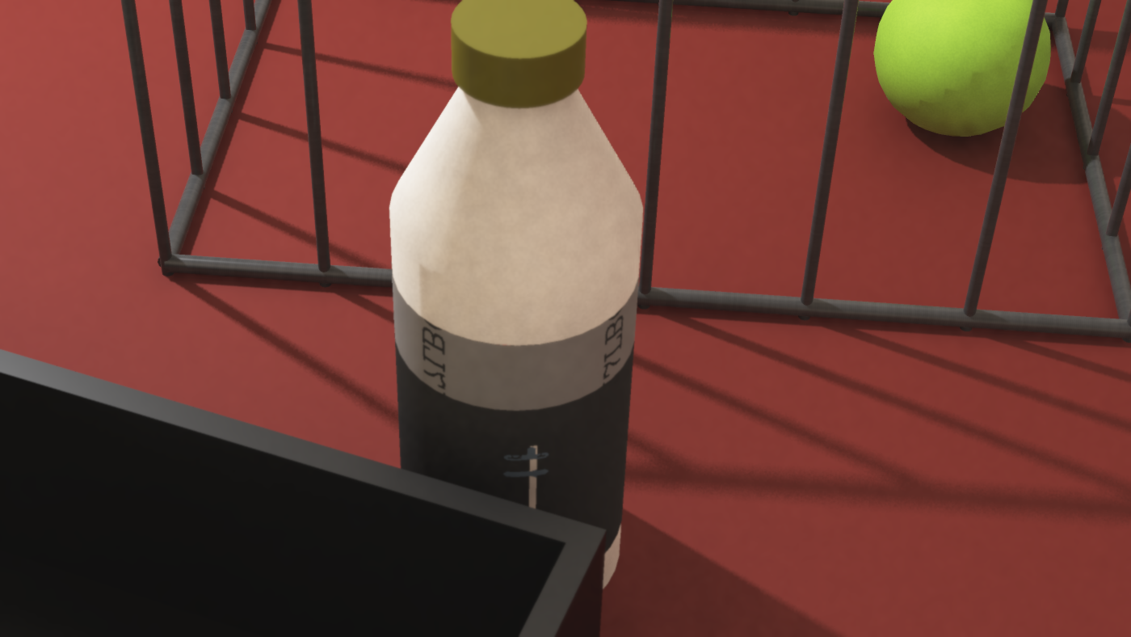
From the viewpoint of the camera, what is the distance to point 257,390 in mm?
565

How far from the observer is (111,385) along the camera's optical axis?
456mm

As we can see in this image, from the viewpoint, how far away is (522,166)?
0.413 metres

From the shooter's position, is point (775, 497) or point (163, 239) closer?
point (775, 497)

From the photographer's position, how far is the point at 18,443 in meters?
0.475

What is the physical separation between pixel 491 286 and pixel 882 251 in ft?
0.783

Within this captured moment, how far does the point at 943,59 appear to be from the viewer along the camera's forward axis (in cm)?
63.8

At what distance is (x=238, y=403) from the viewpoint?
560 mm

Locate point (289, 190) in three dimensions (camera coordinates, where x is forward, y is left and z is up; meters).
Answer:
(0.640, 0.095, 0.044)

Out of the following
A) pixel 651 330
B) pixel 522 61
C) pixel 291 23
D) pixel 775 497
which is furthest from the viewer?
pixel 291 23

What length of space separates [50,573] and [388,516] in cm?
12.0

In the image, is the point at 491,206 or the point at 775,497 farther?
the point at 775,497

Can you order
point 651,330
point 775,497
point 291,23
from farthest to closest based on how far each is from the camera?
1. point 291,23
2. point 651,330
3. point 775,497

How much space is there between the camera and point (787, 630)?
0.501m

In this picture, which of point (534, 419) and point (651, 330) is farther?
point (651, 330)

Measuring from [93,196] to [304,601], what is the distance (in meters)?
0.219

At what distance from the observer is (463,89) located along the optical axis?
16.13 inches

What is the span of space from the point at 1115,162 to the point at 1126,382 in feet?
0.387

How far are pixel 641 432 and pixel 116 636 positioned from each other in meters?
0.164

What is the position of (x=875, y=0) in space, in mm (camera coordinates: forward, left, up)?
(745, -125, 128)

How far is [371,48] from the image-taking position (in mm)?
708

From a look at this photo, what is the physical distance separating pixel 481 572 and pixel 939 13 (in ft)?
0.984

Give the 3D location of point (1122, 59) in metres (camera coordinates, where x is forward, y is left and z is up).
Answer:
(0.631, -0.190, 0.088)
